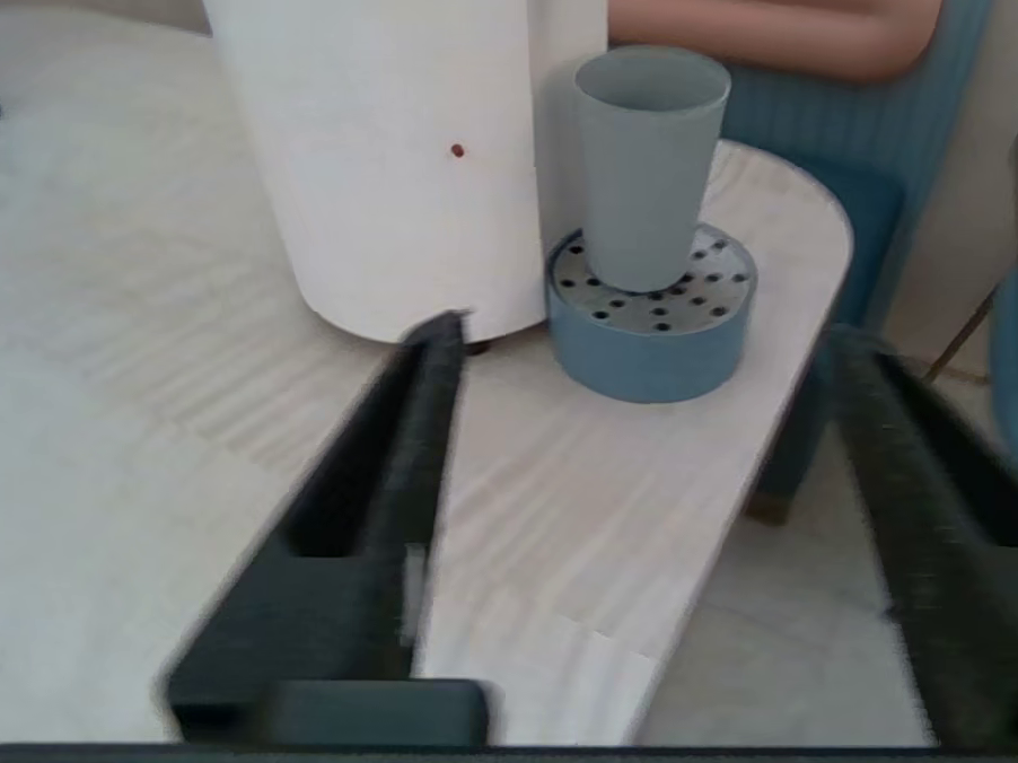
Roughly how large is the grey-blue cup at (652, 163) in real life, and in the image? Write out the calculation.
True size ~ 13.2 cm
Endpoints: (652, 46), (652, 290)
Size in the image = 290 - 46 = 244 px
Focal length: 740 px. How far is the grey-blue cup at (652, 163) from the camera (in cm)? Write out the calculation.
Depth = focal length * true size / size in the image = 740 * 13.2 / 244 = 40.0 cm
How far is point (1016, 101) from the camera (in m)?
1.147
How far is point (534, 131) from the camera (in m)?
0.388
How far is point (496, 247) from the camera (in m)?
0.416
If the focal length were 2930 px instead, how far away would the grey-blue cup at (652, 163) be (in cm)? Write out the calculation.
Depth = focal length * true size / size in the image = 2930 * 13.2 / 244 = 158.5 cm
